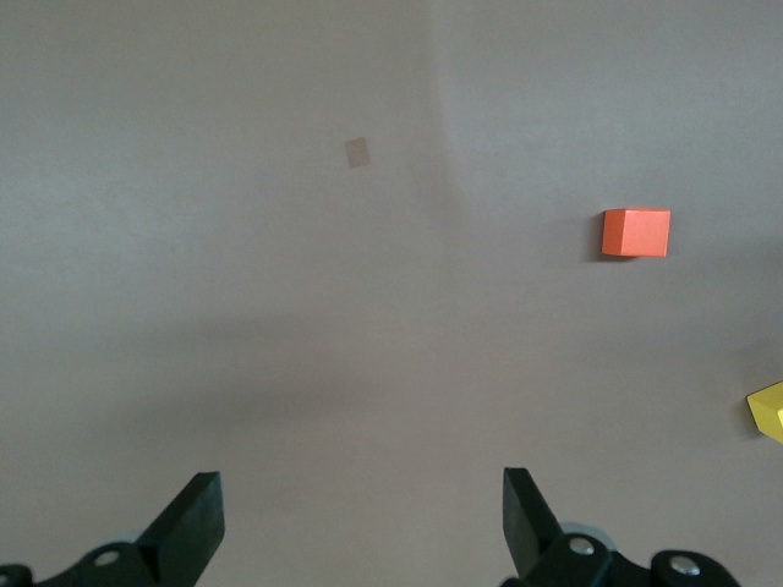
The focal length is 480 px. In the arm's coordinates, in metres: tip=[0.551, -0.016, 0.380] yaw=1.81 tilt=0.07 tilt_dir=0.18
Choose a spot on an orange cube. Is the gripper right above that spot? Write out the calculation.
Orange cube: at (634, 231)
Spot straight below the gripper: (388, 299)
Gap right in the image ~ 0.260 m
Gap up in the image ~ 0.074 m
Image right, in the arm's axes = (cos(yaw), sin(yaw)) = (cos(1.81), sin(1.81)) = (-0.237, 0.972)
Image up, in the arm's axes = (-sin(yaw), cos(yaw)) = (-0.972, -0.237)
Move = gap right * image right + gap up * image up = 0.260 * (-0.237, 0.972) + 0.074 * (-0.972, -0.237) = (-0.134, 0.235) m
Goal = tip + move = (0.551, -0.016) + (-0.134, 0.235) = (0.417, 0.219) m
Distance to move = sqrt((-0.134)**2 + 0.235**2) = 0.271 m
Lined up (within 0.02 m)? 0.271 >= 0.02, so no
